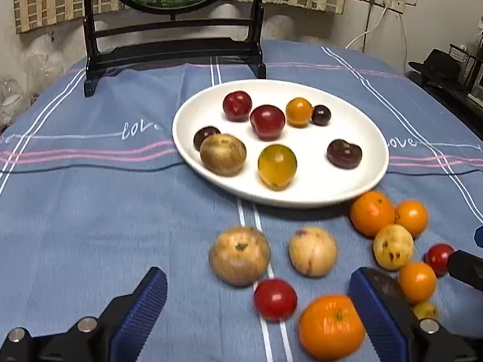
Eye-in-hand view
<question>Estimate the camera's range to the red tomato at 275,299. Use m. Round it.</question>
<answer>Its depth is about 0.17 m.</answer>
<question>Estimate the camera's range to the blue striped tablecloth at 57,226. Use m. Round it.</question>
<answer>Its depth is about 0.21 m.</answer>
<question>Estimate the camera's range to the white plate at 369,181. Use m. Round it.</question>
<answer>Its depth is about 0.26 m.</answer>
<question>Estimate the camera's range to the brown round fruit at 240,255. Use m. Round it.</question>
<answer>Its depth is about 0.19 m.</answer>
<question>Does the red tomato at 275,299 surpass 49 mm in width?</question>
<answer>nope</answer>
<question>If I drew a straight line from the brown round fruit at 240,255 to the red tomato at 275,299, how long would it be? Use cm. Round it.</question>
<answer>Best guess: 4 cm.</answer>
